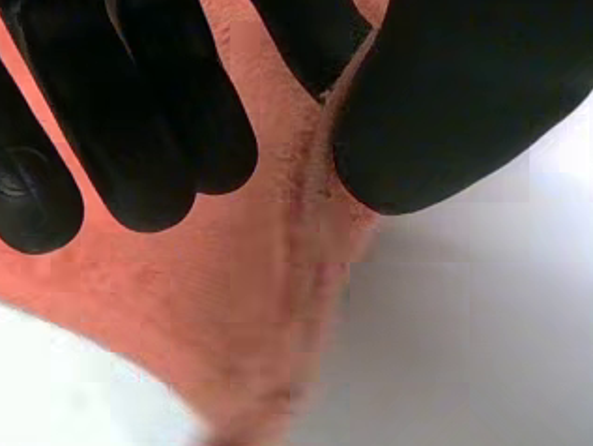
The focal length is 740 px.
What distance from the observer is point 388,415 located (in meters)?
0.22

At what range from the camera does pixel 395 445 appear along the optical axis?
0.713 feet

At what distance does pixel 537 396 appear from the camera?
20.8 centimetres

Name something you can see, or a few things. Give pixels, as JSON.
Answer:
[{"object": "towel", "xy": [195, 289]}]

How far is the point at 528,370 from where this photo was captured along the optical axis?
21.1cm

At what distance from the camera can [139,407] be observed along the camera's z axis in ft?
0.83

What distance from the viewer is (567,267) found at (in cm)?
21.7

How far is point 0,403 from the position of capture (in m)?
0.28

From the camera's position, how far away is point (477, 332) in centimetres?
22.0
